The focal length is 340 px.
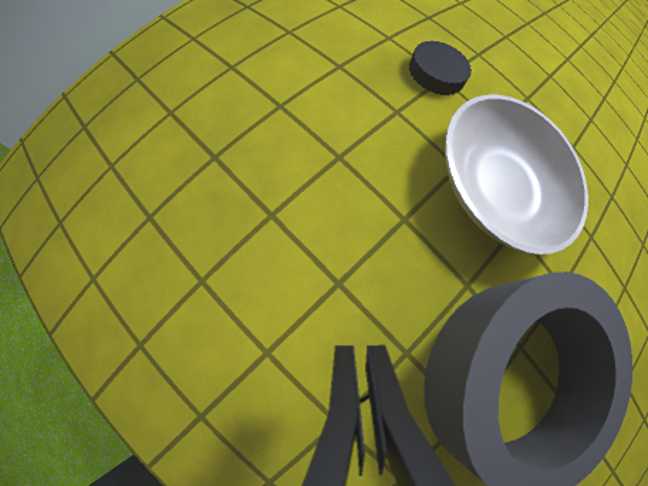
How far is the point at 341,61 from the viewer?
203 millimetres

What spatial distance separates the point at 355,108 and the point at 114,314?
182mm

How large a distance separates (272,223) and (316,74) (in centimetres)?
10.3

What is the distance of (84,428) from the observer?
0.731 meters

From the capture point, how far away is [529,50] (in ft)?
0.727

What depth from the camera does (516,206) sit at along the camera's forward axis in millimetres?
179

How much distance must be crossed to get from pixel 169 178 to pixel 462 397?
18.3cm

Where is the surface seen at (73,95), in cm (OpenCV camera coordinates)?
(-19.1, -11.8, 19.4)

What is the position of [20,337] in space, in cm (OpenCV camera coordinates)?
(-102.7, 27.7, 78.3)

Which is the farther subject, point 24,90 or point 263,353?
point 24,90

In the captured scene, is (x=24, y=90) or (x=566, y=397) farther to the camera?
(x=24, y=90)

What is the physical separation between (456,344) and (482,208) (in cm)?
8.3

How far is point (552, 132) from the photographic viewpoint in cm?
17.2

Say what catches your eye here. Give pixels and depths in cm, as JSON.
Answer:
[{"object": "bowl", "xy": [516, 175], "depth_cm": 18.4}, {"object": "cap", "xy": [439, 67], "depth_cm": 19.0}]

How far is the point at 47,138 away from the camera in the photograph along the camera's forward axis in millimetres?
185

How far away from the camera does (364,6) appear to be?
220 millimetres

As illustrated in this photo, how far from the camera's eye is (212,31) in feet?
0.683

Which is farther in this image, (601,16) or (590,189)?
(601,16)
